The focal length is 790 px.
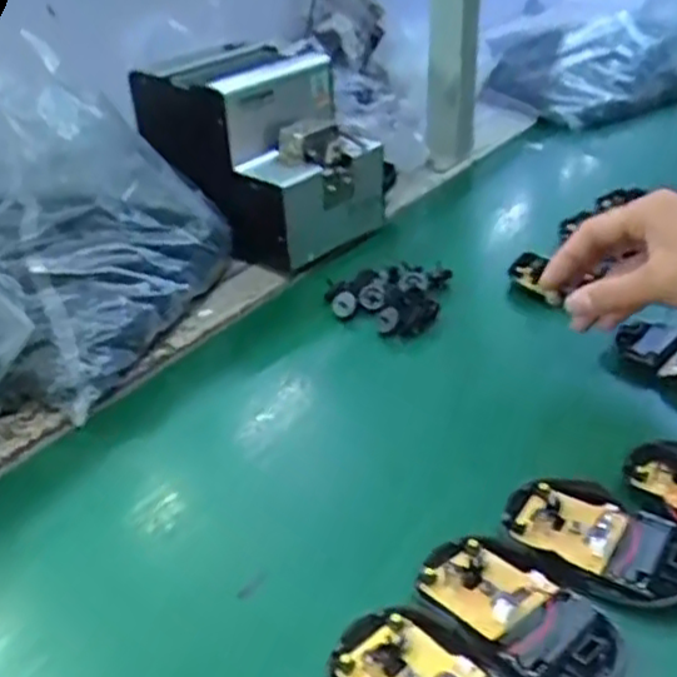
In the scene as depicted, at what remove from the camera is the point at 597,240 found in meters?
0.485

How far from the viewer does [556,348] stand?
557 mm

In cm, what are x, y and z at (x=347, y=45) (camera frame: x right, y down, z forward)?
(1.1, -36.7, 99.8)

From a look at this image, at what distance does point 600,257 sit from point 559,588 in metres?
0.219

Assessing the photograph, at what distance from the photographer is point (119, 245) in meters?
0.570

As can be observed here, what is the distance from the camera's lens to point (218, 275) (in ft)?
2.134

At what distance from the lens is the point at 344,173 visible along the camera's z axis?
670 mm

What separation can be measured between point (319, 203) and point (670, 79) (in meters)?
0.643

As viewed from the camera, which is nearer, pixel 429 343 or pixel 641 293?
pixel 641 293

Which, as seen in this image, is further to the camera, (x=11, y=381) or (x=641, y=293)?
(x=11, y=381)

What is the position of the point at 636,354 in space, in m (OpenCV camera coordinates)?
(0.198, 0.011, 0.528)

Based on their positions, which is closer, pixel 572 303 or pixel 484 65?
pixel 572 303

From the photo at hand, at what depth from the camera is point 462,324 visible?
597 millimetres

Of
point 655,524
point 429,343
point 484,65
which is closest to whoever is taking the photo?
point 655,524

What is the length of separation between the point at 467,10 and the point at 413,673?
0.649 metres

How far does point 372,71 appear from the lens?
3.357 feet

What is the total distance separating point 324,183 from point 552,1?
0.963 meters

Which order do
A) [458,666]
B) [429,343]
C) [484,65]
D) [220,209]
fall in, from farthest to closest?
[484,65] > [220,209] > [429,343] > [458,666]

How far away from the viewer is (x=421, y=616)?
1.170 feet

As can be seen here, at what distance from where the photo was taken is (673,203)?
459 mm

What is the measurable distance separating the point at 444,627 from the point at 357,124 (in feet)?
2.022

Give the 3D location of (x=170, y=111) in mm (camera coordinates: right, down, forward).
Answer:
(-142, -192, 673)

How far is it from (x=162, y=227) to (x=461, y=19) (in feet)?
1.269
